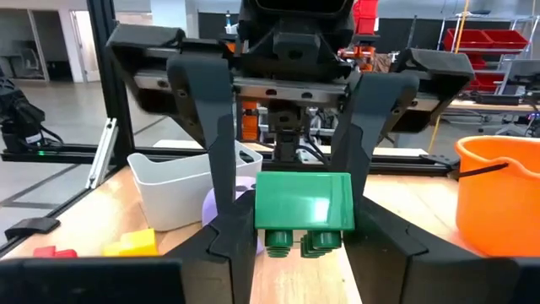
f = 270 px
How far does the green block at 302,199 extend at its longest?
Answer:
close to 3.1 cm
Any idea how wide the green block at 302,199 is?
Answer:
Something like 1.8 cm.
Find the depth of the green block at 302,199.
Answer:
I'd say 9.0 cm.
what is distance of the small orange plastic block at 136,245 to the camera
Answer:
Estimated at 31.9 cm.
